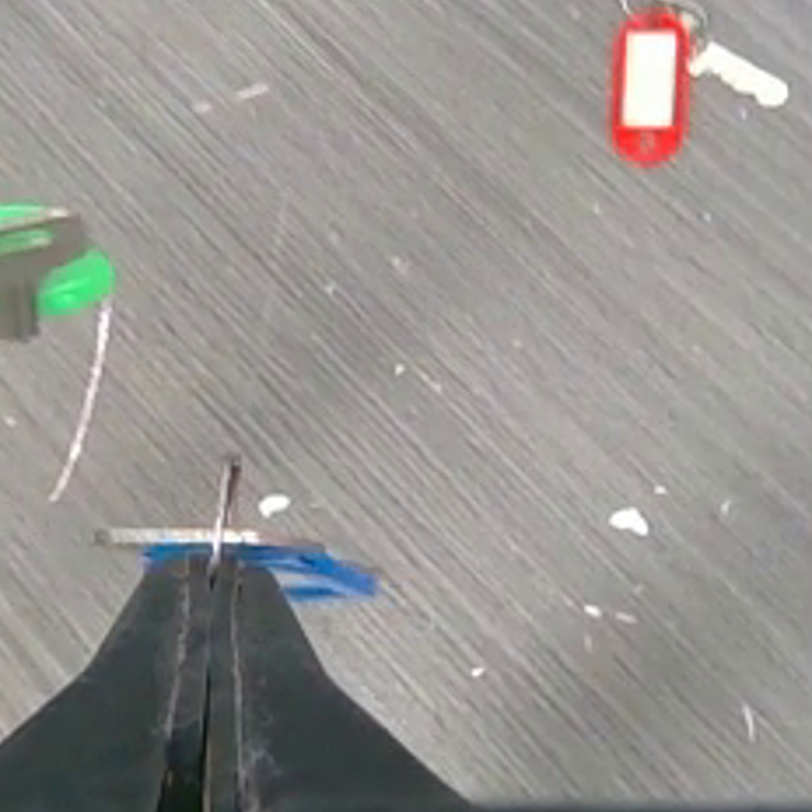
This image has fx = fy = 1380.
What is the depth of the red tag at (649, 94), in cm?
44.8
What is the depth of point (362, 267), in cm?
43.8
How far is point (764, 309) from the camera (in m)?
0.41
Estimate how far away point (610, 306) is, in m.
0.42
